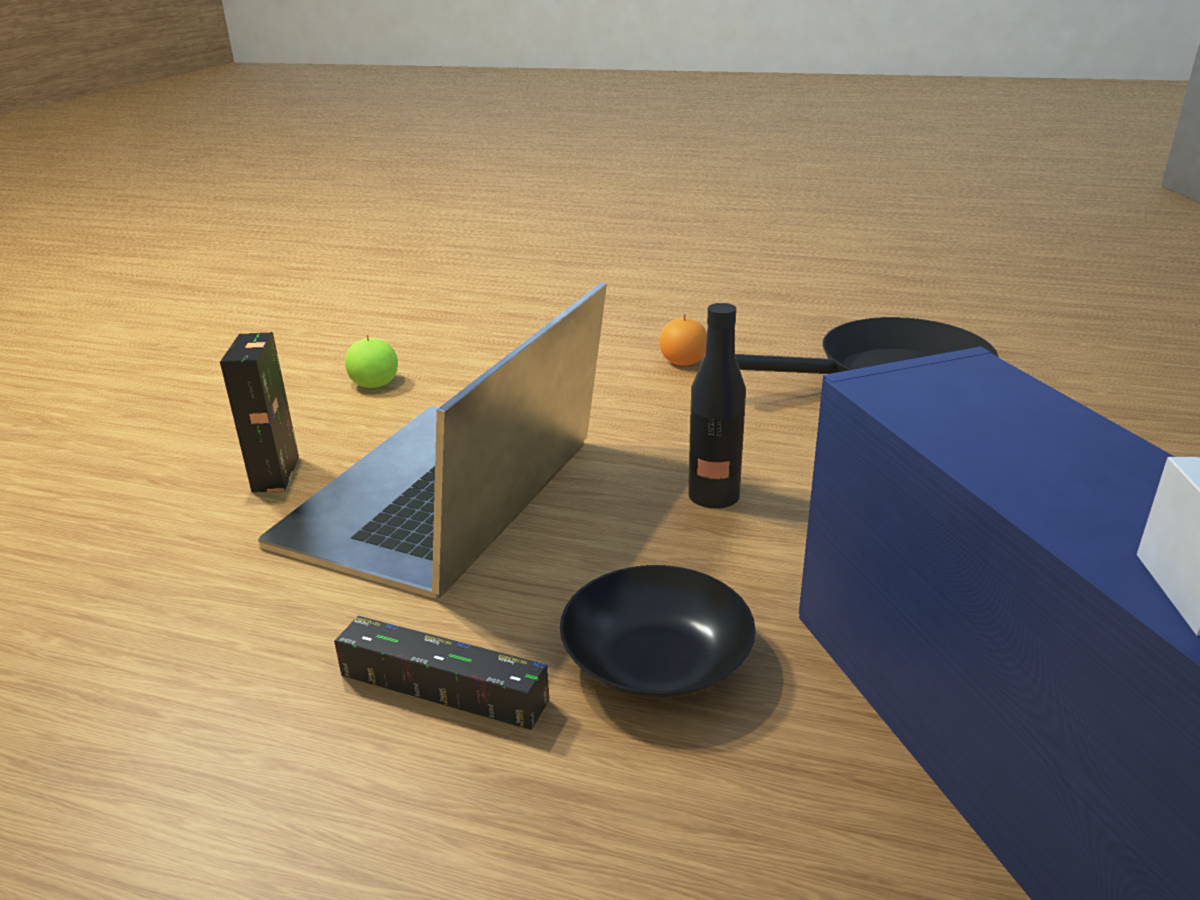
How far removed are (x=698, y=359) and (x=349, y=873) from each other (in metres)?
0.903

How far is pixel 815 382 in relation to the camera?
4.440 ft

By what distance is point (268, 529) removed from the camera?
1.037 metres

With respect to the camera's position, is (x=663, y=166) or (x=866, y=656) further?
(x=663, y=166)

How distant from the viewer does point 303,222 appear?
213.5 centimetres

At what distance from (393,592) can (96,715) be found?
27.9cm

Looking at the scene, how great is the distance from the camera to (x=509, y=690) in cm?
77.4

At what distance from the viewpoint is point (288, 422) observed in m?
1.158

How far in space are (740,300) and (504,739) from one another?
1.050 meters

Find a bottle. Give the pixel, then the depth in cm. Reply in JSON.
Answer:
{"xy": [717, 416], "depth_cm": 101.5}

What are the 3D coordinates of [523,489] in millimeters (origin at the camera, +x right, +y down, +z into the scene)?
(-86, 44, 1058)

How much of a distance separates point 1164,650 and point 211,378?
1289 millimetres

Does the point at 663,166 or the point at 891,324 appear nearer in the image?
the point at 891,324

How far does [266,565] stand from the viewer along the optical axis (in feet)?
3.279

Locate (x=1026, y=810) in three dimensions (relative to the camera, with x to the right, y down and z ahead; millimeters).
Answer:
(286, 241, 631)

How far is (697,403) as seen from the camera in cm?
102.1

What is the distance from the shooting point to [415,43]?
14.158 feet
